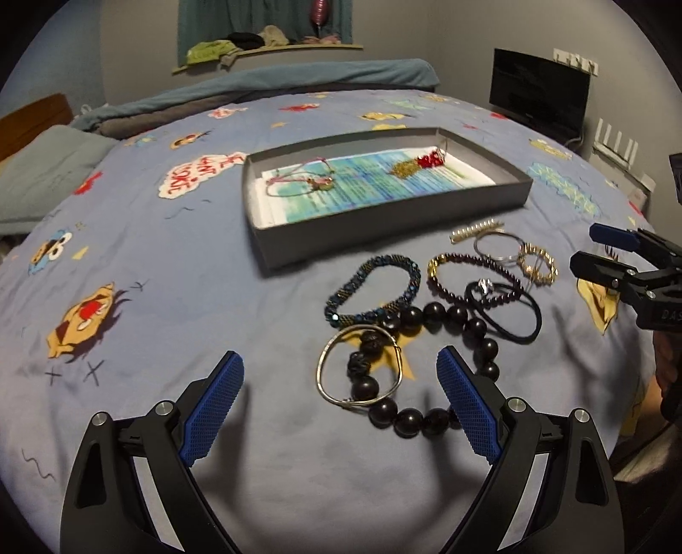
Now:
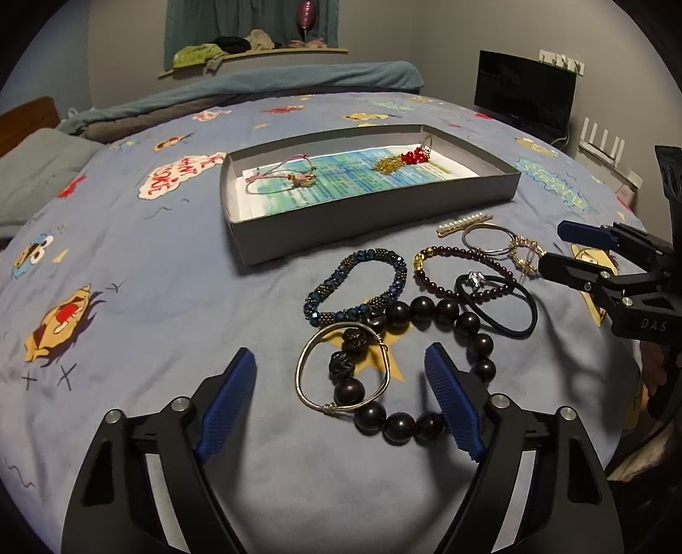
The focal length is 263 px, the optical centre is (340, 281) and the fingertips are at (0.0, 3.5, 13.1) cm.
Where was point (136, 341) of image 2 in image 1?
[163, 340]
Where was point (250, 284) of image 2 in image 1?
[273, 287]
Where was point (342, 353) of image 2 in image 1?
[360, 353]
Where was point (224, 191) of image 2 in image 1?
[246, 194]
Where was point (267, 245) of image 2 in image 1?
[289, 248]
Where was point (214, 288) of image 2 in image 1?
[238, 290]
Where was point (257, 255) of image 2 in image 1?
[280, 258]
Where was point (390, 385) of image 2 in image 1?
[402, 383]
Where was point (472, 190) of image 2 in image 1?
[485, 198]
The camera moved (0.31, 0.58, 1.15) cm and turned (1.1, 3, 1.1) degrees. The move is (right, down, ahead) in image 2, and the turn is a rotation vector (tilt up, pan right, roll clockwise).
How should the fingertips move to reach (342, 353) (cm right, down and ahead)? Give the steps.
Same point in image 1: (360, 353)
Lens distortion: small
With the camera's turn undone = (360, 353) rotated by (-1.1, -3, -1.1) degrees = (348, 358)
Shift in x = 348 - 342 = 6 px, too small to triangulate
Estimated depth ≈ 12.6 cm
Right of the camera = (x - centre x) · depth / focal length = (342 - 340) · 12.6 / 263 = 0.1 cm
Down from the camera = (y - centre y) · depth / focal length = (353 - 281) · 12.6 / 263 = 3.4 cm
From the fingertips = (right, down, depth) - fingertips = (0.1, 3.4, 12.6) - (0.0, 3.5, 13.1) = (0.1, -0.1, -0.5) cm
Between the fingers? yes
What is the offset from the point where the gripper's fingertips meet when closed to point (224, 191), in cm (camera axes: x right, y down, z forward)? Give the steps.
Same point in image 1: (246, 194)
Lens distortion: too large to triangulate
Estimated depth ≈ 20.9 cm
Right of the camera ≈ -10.4 cm
Down from the camera ≈ -8.0 cm
From the fingertips = (right, down, depth) - fingertips = (-10.4, -8.0, 20.9) - (0.0, 3.5, 13.1) = (-10.4, -11.5, 7.8) cm
Between the fingers? no
